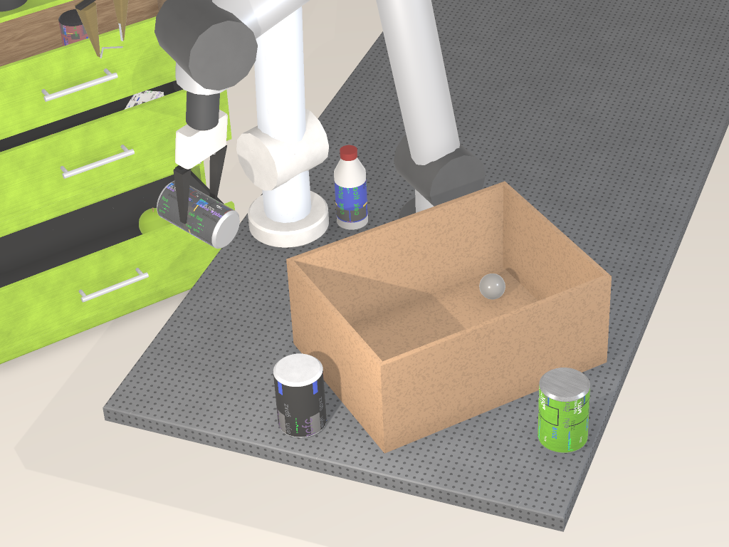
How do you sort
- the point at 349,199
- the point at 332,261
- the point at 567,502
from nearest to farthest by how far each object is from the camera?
the point at 567,502
the point at 332,261
the point at 349,199

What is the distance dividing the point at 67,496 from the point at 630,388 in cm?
120.9

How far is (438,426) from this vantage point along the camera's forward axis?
8.597 feet

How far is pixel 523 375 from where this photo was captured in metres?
2.654

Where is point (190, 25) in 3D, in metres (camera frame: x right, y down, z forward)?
(-0.248, -0.353, 2.479)

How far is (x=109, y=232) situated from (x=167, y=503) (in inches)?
28.96

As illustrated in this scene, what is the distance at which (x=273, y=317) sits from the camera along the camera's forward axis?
9.385 ft

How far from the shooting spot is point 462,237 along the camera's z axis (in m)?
2.854

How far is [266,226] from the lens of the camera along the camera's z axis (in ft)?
9.853

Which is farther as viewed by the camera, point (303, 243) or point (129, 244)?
point (129, 244)

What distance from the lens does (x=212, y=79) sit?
98.68 inches

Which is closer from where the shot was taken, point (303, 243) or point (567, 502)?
point (567, 502)

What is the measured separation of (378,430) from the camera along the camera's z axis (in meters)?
2.583

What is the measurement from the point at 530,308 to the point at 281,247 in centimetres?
58.7

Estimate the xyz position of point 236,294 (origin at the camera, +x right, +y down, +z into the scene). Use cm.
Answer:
(-21.4, 3.5, 291.3)

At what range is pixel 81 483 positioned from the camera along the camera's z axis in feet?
11.733

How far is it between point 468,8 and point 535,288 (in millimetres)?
988

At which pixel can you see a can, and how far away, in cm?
[563, 409], 251.9 cm
